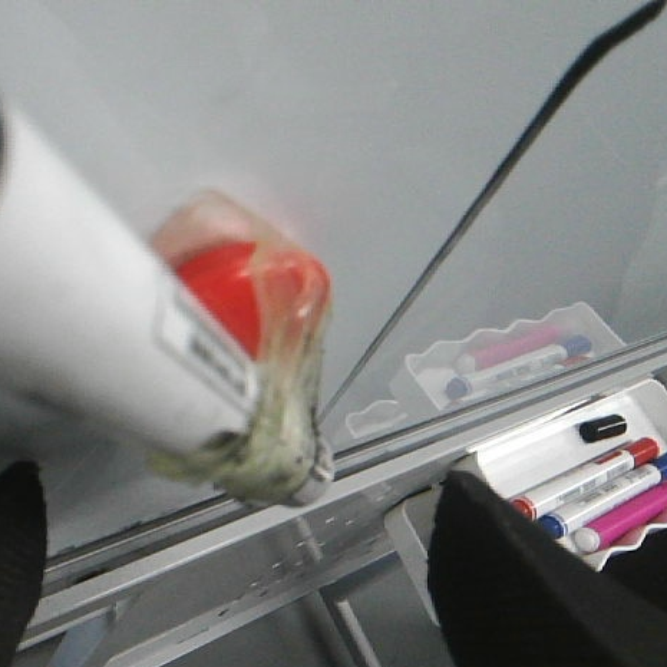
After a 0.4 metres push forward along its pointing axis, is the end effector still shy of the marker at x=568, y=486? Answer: nope
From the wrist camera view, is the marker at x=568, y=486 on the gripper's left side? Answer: nope
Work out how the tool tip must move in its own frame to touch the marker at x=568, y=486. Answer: 0.210 metres right / 0.190 metres down / 0.288 metres forward
